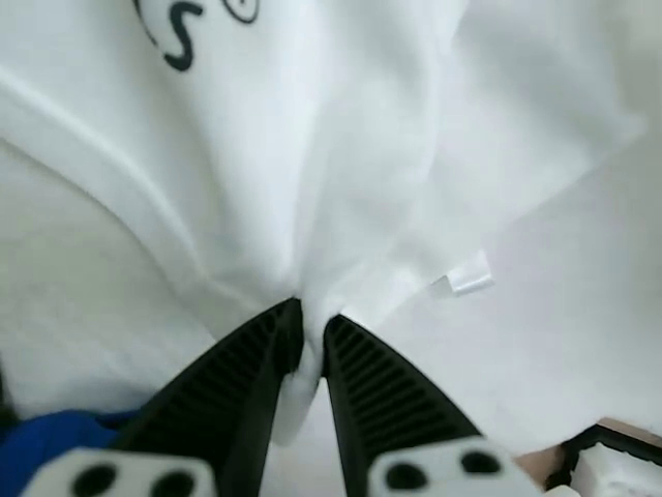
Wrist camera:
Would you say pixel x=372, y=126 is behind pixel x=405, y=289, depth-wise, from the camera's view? No
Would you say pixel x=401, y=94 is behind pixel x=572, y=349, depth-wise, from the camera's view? No
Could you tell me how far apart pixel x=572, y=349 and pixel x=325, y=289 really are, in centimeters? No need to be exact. 10 centimetres
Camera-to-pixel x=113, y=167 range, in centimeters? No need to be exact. 15 centimetres
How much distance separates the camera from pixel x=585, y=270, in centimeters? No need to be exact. 16 centimetres
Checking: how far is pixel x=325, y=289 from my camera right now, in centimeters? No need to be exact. 16 centimetres
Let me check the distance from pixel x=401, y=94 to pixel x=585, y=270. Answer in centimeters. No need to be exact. 8 centimetres
